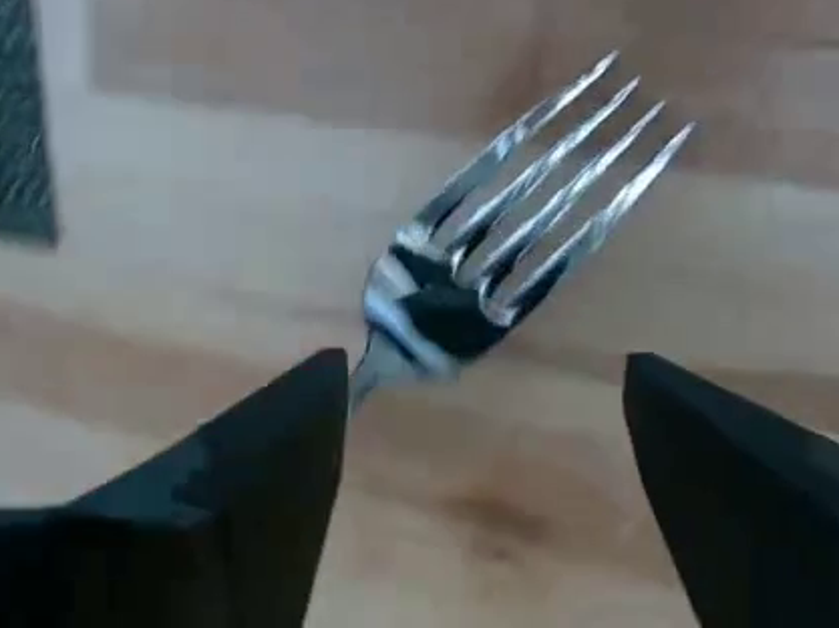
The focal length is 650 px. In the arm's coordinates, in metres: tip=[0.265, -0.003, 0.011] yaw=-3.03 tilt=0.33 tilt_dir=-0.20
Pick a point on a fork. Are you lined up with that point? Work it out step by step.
Fork: at (518, 238)
Spot straight below the gripper: (517, 333)
Error right in the image ≈ -0.001 m
Error up in the image ≈ 0.019 m
Image right, in the arm's axes = (cos(yaw), sin(yaw)) = (cos(-3.03), sin(-3.03)) = (-0.994, -0.111)
Image up, in the arm's axes = (-sin(yaw), cos(yaw)) = (0.111, -0.994)
Move = error right × image right + error up × image up = -0.001 × (-0.994, -0.111) + 0.019 × (0.111, -0.994) = (0.003, -0.019) m
New position = tip + move = (0.265, -0.003) + (0.003, -0.019) = (0.268, -0.022) m
Distance to move = √(0.003² + (-0.019)²) = 0.019 m
Lined up (within 0.02 m)? 0.019 < 0.02, so yes
